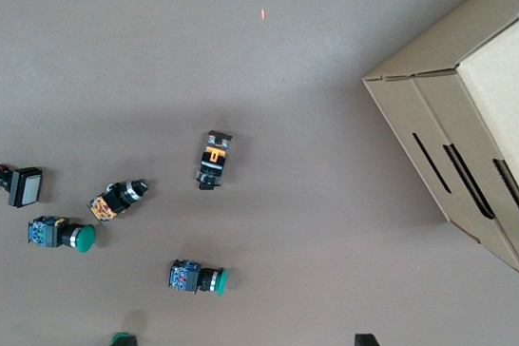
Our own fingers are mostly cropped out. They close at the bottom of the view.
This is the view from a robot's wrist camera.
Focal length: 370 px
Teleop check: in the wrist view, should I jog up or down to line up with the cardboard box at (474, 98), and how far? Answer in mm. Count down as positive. -121
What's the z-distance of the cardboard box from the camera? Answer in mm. 239
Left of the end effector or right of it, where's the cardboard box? right
